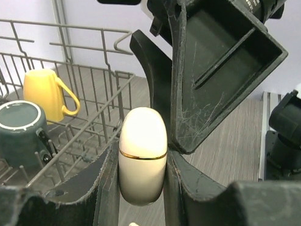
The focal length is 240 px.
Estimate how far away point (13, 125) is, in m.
0.373
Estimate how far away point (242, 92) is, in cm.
13.4
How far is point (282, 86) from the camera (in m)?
0.705
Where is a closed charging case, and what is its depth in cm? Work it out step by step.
Location: (141, 164)
Edges: (139, 205), (145, 107)
Size in the image = √((145 - 139)² + (205 - 107)²) = 98 px
Real size ≈ 4.5 cm
Distance from the camera = focal length · real size / size in the image = 240 · 4.5 / 98 = 11.0 cm
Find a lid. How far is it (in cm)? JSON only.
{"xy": [141, 130], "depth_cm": 10.3}
